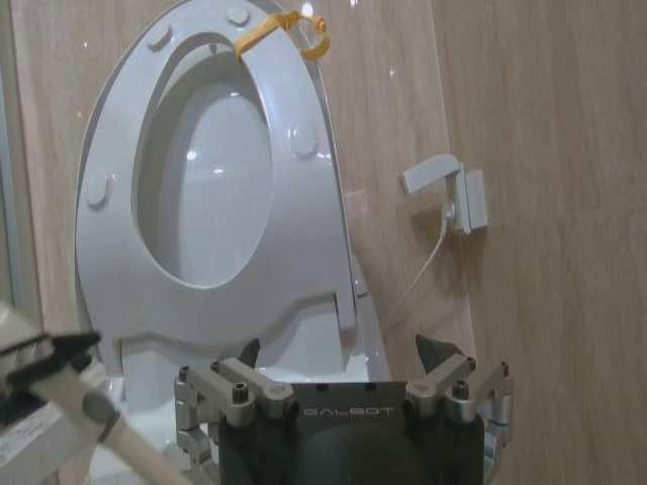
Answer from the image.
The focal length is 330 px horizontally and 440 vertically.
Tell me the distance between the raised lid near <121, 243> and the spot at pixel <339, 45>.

approx. 60.9 centimeters

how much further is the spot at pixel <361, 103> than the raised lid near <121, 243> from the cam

approx. 36.1 centimeters

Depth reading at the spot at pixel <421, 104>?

approx. 79.3 centimeters

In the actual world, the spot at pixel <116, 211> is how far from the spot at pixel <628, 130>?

approx. 61.4 centimeters

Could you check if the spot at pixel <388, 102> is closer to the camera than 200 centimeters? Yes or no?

yes

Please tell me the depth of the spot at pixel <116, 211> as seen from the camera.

approx. 44.7 centimeters

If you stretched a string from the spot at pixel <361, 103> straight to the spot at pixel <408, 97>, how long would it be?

approx. 11.6 centimeters

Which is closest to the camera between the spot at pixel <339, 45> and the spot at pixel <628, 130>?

the spot at pixel <628, 130>

